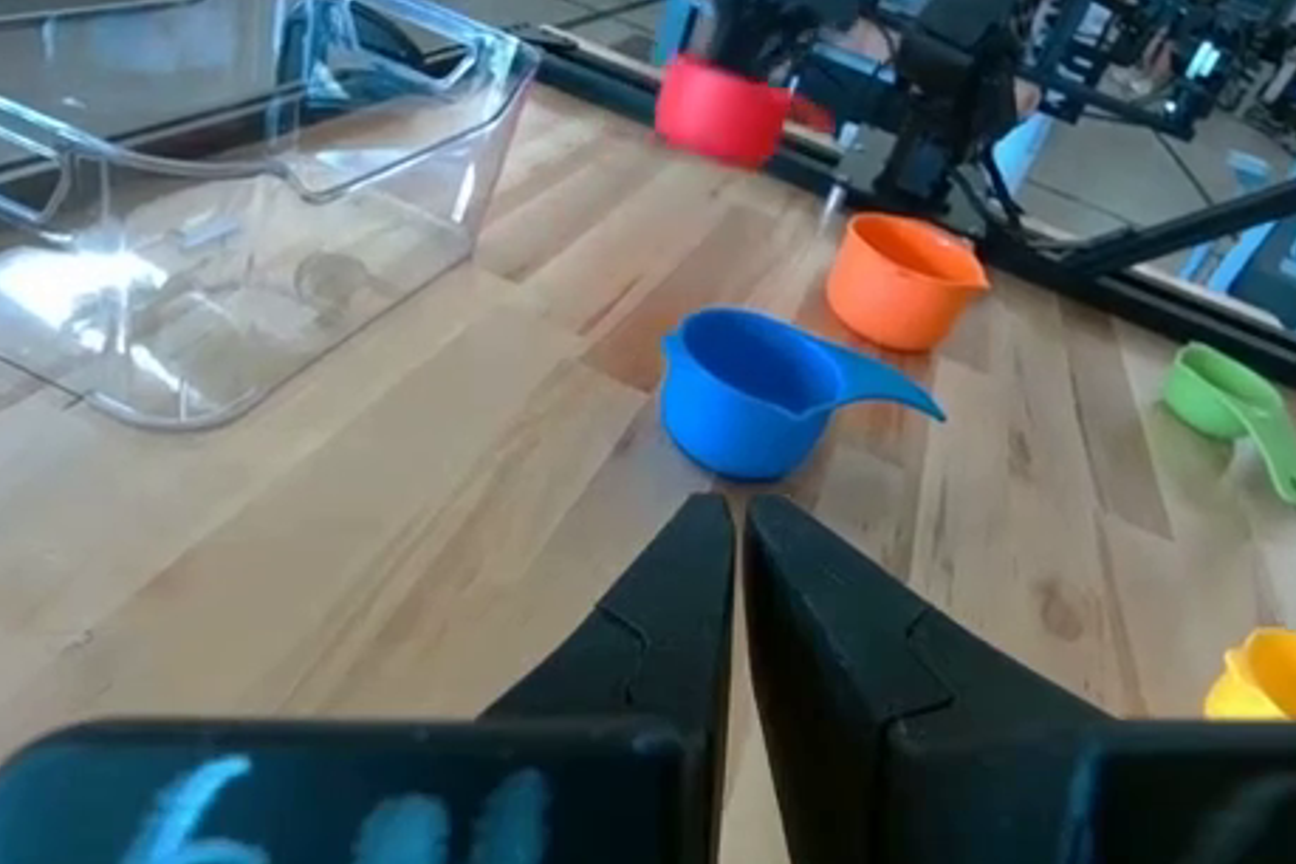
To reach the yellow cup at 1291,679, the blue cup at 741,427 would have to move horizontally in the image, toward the right.
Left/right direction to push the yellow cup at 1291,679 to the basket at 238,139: left.
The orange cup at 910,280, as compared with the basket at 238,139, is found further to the right in the image.
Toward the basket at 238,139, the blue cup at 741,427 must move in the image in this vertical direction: up.
